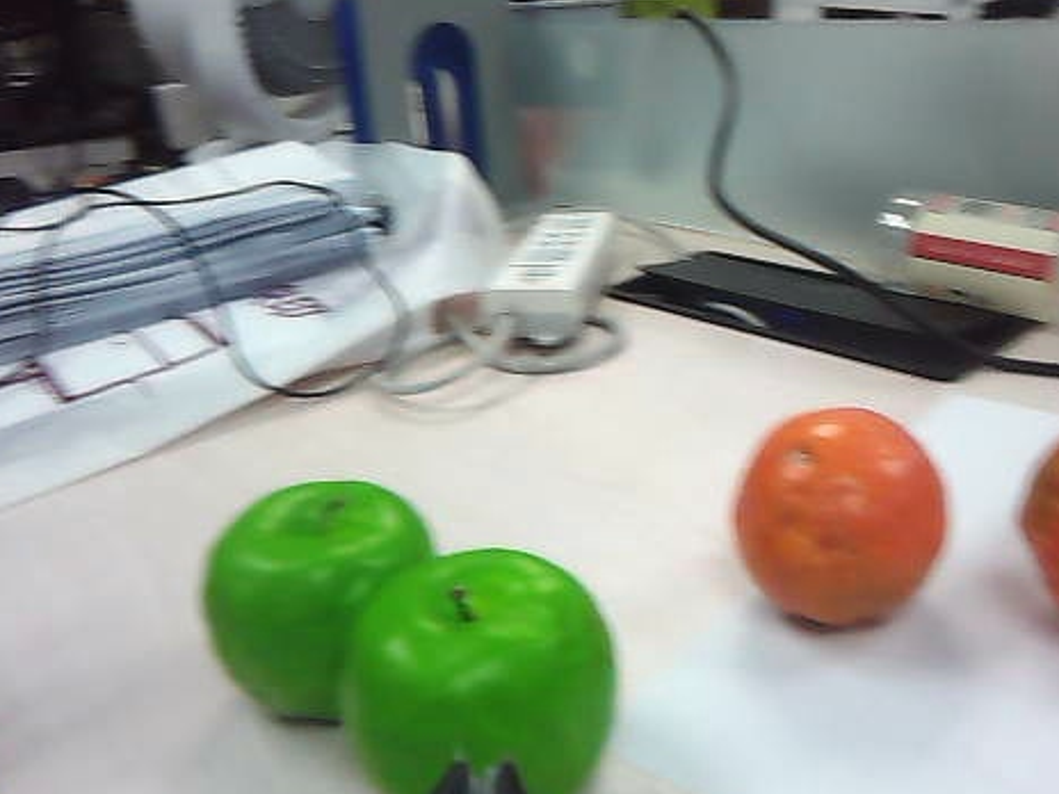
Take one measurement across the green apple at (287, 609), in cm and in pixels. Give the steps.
Real size ≈ 7.9 cm
Edges: (242, 688), (363, 481)
Size in pixels = √((363 − 242)² + (688 − 481)²) = 240 px
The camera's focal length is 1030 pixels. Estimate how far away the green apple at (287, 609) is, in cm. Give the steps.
Depth = focal length × real size / size in pixels = 1030 × 7.9 / 240 = 33.9 cm
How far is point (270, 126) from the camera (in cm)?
100.3
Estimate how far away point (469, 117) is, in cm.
90.6
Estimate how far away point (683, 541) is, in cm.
44.1
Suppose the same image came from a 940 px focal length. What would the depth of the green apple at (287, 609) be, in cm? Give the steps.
Depth = focal length × real size / size in pixels = 940 × 7.9 / 240 = 30.9 cm
